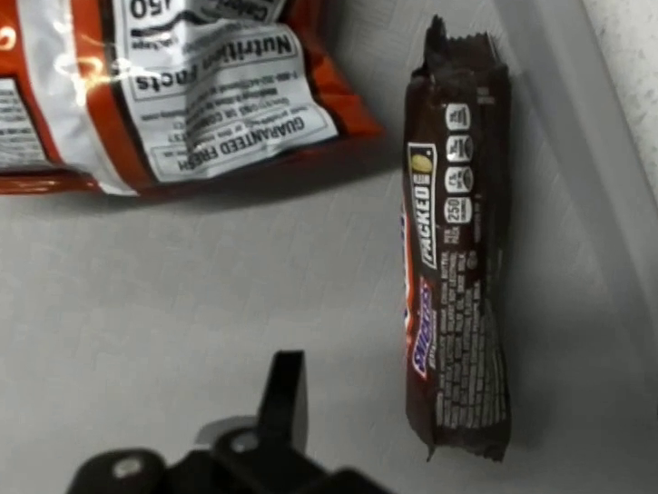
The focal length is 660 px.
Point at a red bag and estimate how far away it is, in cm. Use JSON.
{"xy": [136, 83], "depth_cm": 16.2}
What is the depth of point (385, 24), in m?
0.205
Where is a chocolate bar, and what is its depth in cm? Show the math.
Position in the image: (458, 270)
Edge pixels: (456, 37), (456, 448)
Span in the image = 448 - 37 = 411 px
True span ≈ 12.8 cm
Distance from the camera = focal length * true span / span in the image = 660 * 12.8 / 411 = 20.6 cm
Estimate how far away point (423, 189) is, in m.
0.189
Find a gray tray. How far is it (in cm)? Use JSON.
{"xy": [91, 342], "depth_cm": 24.5}
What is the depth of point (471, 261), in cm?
19.1
